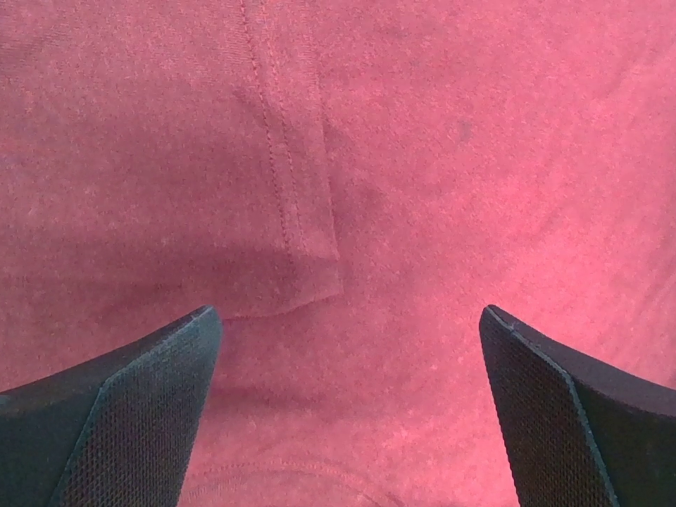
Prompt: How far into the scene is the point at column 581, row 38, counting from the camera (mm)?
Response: 209 millimetres

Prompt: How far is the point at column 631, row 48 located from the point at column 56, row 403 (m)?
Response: 0.273 metres

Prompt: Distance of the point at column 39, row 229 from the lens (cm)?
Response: 15.2 centimetres

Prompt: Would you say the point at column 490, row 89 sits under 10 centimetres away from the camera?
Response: no

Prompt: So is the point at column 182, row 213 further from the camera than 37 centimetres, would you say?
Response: no

